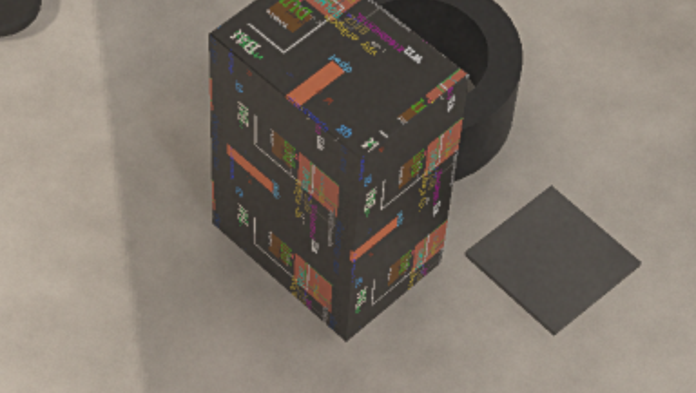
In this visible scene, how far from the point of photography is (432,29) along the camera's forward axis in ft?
3.710

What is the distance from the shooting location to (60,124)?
1110mm

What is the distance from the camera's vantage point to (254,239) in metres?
1.047

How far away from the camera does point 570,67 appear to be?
114.7 centimetres

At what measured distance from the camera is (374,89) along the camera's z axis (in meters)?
0.928

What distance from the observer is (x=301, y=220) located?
989 millimetres

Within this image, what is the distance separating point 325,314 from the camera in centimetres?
103.6
